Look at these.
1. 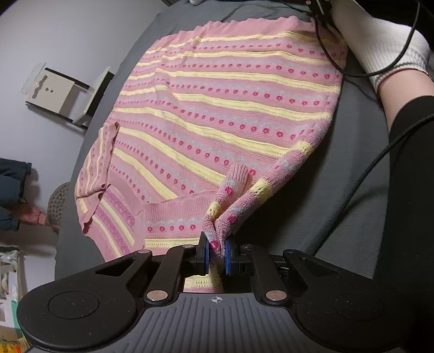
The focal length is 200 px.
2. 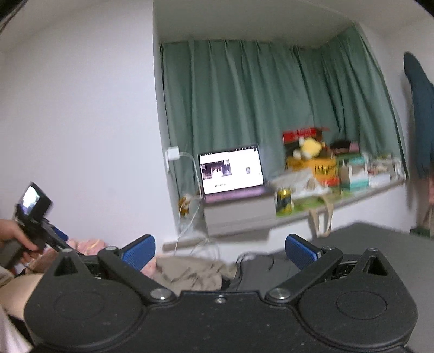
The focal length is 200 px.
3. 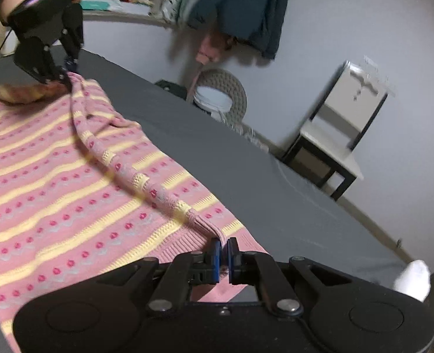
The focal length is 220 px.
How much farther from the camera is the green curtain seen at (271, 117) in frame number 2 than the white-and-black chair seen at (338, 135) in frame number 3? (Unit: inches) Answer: 7.9 inches
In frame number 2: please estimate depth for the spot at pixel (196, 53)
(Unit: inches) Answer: 58.1 inches
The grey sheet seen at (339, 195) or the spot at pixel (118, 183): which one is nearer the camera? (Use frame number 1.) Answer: The grey sheet seen at (339, 195)
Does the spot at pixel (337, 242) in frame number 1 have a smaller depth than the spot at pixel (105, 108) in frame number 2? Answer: Yes
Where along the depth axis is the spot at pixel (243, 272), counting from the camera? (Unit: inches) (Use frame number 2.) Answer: 29.5 inches
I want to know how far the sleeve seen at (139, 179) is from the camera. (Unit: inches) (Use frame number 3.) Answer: 8.5 inches
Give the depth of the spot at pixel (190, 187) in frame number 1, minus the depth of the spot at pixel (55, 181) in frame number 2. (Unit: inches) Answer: -21.5 inches
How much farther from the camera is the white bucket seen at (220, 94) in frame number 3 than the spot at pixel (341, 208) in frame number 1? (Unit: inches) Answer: 48.1 inches
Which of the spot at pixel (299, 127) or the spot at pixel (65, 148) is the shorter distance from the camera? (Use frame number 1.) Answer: The spot at pixel (299, 127)
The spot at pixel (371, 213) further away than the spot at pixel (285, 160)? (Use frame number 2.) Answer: No
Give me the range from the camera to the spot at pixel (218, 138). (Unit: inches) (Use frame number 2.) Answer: 59.2 inches
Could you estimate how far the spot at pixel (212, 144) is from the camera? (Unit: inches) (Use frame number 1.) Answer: 8.8 inches
